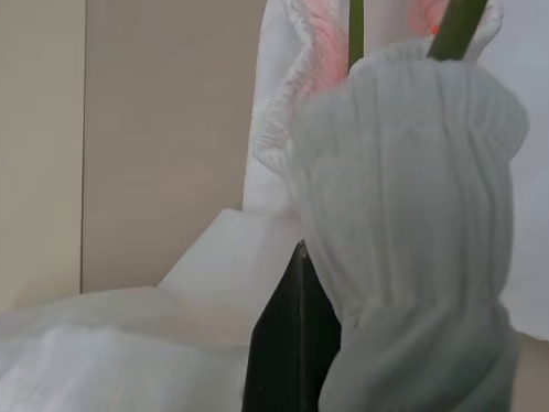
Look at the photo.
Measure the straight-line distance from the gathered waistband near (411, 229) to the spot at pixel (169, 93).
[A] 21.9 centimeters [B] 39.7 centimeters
[A]
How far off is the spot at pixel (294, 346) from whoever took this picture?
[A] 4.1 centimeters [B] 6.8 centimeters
[B]
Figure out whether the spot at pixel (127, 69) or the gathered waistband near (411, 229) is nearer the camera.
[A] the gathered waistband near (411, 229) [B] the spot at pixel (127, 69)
[A]
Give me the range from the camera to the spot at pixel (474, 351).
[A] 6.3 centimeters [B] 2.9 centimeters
[A]
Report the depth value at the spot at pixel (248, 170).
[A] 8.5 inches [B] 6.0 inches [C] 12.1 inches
[A]
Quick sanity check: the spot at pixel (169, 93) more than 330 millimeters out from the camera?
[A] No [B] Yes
[A]
